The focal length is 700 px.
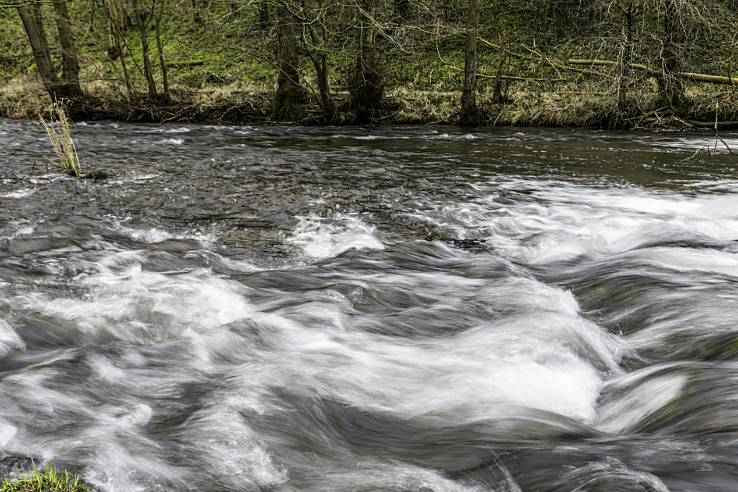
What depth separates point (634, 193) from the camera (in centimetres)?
1096

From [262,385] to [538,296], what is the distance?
299 centimetres

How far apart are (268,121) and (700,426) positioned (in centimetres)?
1805

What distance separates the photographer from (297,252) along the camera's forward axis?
26.3ft

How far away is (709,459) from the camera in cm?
344

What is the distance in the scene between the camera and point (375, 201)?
10.5 meters

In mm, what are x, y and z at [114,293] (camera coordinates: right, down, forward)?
(-2253, 426, 6456)

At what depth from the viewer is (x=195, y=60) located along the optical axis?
1081 inches

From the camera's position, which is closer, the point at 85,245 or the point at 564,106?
the point at 85,245

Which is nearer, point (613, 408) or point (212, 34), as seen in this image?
point (613, 408)

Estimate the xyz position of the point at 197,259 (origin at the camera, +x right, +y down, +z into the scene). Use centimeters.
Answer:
(-180, 14, 760)

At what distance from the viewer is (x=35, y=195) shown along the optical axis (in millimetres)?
10431

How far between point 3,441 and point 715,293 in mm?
5672

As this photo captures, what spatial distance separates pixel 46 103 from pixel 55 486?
70.2 feet

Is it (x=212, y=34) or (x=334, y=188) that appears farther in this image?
(x=212, y=34)

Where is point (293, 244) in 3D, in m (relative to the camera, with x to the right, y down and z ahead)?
(-0.87, -0.02, 8.30)

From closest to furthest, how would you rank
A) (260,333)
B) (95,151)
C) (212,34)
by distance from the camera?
(260,333)
(95,151)
(212,34)

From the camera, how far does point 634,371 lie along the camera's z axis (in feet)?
16.3

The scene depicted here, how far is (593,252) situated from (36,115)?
18351mm

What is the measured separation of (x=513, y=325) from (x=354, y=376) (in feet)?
5.15

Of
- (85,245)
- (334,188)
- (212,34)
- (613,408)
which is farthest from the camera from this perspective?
(212,34)

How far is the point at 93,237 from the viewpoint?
27.1 ft

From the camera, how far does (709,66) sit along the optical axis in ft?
74.8
